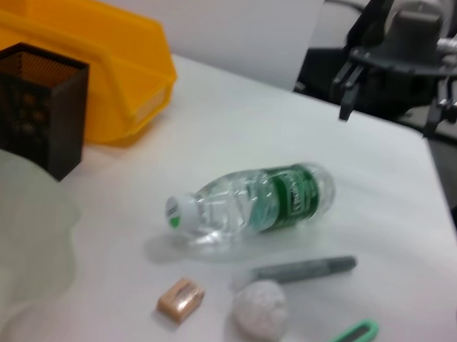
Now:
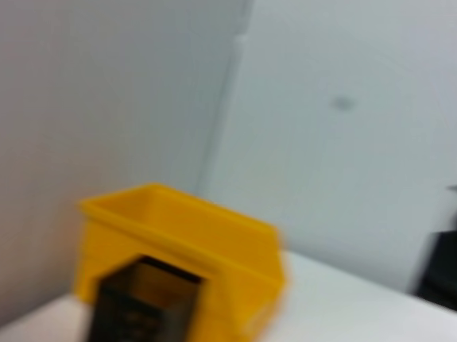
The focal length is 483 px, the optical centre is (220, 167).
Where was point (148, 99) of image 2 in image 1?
out of view
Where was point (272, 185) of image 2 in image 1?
out of view
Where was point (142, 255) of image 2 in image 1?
[19, 43]
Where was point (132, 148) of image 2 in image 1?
out of view
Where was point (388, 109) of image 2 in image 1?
out of view
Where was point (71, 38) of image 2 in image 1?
out of view
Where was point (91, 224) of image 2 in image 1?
out of view
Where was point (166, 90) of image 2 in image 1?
out of view
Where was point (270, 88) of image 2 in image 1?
out of view
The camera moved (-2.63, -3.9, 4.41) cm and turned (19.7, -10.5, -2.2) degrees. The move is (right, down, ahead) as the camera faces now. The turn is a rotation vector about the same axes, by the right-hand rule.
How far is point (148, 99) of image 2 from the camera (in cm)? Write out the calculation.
In image 1: out of view, so can't triangulate
Depth by eye ~ 64.2 cm
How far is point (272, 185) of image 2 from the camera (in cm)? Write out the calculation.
In image 1: out of view, so can't triangulate
Depth by eye ~ 84.9 cm
